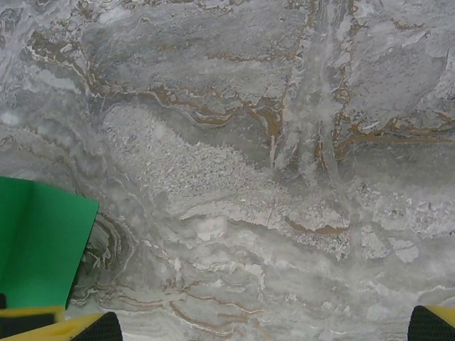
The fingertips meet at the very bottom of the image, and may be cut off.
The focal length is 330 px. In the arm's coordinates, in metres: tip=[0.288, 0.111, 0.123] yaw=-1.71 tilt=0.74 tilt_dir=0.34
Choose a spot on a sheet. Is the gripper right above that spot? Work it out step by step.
Sheet: pixel (33, 243)
Spot straight below the gripper: (336, 295)
Gap right in the image ≈ -0.271 m
Gap up in the image ≈ 0.042 m
Image right, in the arm's axes = (cos(yaw), sin(yaw)) = (cos(-1.71), sin(-1.71)) = (-0.139, -0.990)
Image up, in the arm's axes = (-sin(yaw), cos(yaw)) = (0.990, -0.139)
Move = gap right · image right + gap up · image up = -0.271 · (-0.139, -0.990) + 0.042 · (0.990, -0.139) = (0.079, 0.262) m
New position = tip + move = (0.288, 0.111) + (0.079, 0.262) = (0.367, 0.373) m
Distance to move = √(0.079² + 0.262²) = 0.274 m
Lined up (within 0.02 m)? 0.274 ≥ 0.02, so no
